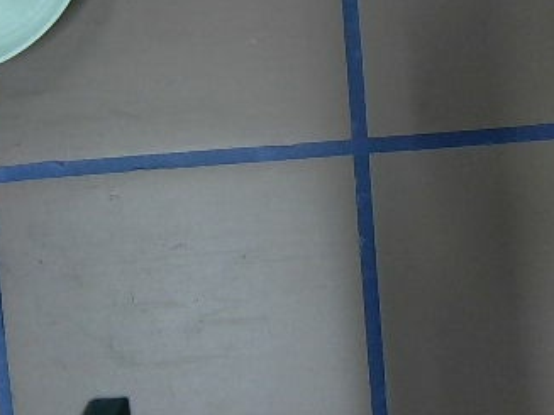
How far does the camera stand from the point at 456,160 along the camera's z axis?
48.8 centimetres

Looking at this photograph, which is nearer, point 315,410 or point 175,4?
point 175,4

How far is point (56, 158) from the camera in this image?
502mm

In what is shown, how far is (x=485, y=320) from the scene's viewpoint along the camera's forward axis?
503mm

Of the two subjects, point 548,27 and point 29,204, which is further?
point 29,204

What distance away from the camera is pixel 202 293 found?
510 mm

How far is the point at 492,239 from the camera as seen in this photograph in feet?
1.622

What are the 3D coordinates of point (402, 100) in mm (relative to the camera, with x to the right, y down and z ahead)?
(78, -67, 485)

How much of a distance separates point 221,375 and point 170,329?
0.044 meters

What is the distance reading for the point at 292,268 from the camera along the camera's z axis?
19.87 inches

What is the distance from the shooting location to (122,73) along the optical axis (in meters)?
0.492

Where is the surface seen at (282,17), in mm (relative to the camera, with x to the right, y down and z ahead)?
(3, -118, 481)

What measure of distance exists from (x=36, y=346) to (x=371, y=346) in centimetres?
21.5

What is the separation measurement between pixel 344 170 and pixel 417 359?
130 mm

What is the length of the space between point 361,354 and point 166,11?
25.0 cm

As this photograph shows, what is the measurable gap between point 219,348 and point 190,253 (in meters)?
0.064

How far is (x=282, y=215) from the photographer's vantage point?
500 mm

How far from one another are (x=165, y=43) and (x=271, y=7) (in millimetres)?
70

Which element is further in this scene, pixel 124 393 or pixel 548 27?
pixel 124 393

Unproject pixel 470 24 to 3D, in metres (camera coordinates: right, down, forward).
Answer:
(0.120, -0.113, 0.475)

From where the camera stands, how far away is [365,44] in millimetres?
481
